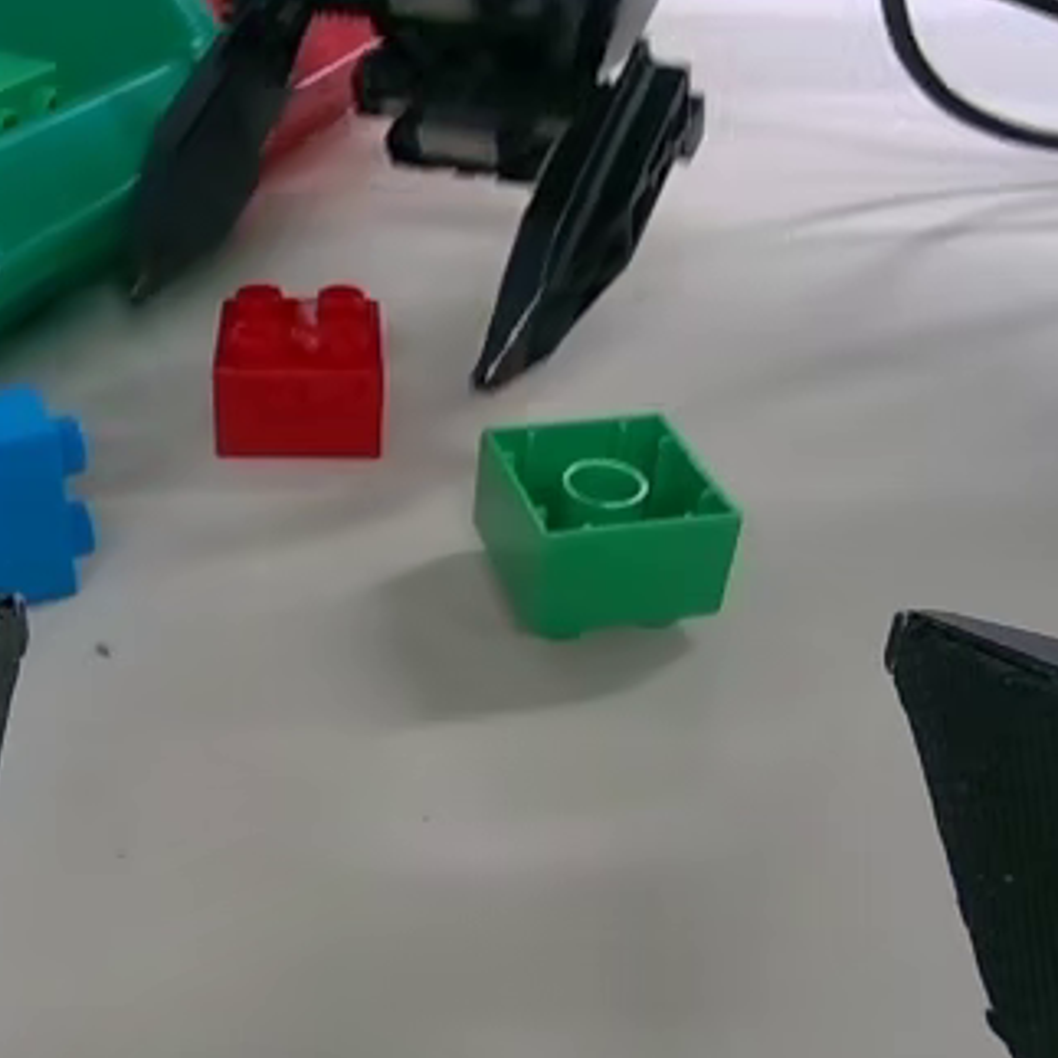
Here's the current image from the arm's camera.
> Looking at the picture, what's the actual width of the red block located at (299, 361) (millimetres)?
around 31 millimetres
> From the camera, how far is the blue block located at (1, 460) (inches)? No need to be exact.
around 8 inches
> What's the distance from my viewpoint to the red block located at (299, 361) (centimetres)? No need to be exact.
around 24 centimetres
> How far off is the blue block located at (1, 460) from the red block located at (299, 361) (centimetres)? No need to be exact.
around 7 centimetres
